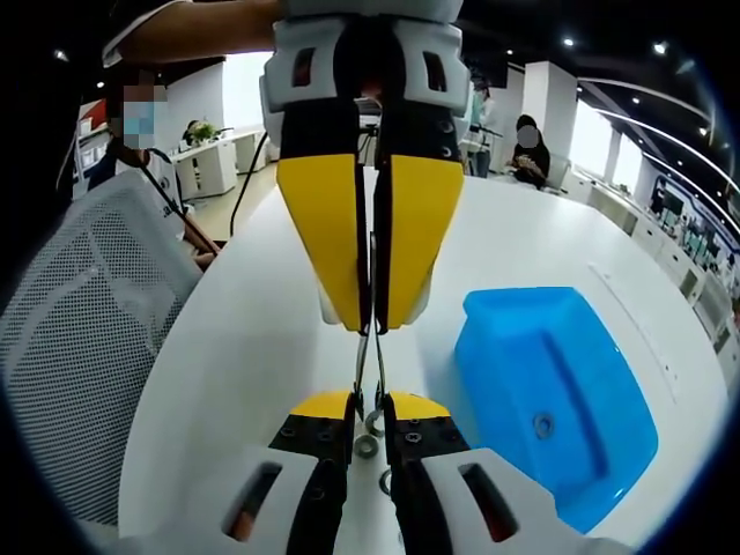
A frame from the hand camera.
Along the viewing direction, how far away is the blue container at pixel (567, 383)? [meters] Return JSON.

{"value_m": 0.14}

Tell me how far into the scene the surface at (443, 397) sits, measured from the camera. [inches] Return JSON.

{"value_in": 6}

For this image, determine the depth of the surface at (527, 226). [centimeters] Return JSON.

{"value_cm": 39}

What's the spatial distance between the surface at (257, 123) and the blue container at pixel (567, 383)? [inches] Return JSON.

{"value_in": 193}

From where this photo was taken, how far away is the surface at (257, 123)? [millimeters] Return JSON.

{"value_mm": 3360}

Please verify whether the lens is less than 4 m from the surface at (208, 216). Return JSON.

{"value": true}

